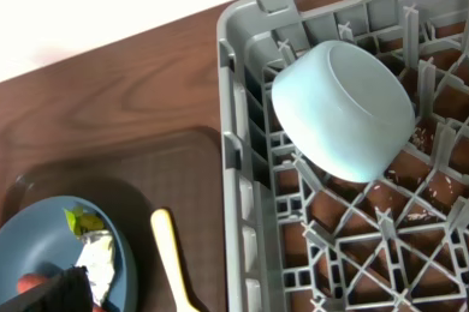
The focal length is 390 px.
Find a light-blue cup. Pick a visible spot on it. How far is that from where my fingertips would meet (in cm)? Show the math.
Where the fingertips would meet: pixel (270, 299), depth ≈ 9.5 cm
Light-blue cup: pixel (340, 99), depth ≈ 28.3 cm
Forward = object depth - fingertip depth = 28.3 - 9.5 = 18.8 cm
Right of the fingertips ≈ 5.0 cm
Down from the fingertips ≈ -7.7 cm
Straight-line distance = sqrt(forward^2 + right^2 + down^2) = sqrt(18.8^2 + 5.0^2 + (-7.7)^2) = 20.9 cm
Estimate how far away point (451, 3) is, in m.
0.36
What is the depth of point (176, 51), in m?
0.50
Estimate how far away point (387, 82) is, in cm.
30.1
